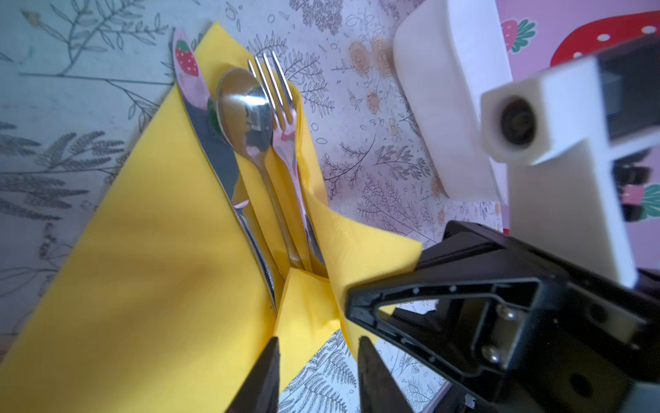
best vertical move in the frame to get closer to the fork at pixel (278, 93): up
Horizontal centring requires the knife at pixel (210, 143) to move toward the right.
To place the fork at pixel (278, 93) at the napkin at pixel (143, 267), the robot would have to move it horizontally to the left in the image.
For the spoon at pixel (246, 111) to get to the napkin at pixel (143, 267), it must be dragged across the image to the left.
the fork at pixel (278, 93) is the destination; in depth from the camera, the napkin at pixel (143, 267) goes farther
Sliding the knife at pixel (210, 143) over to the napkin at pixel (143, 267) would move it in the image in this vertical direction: down.
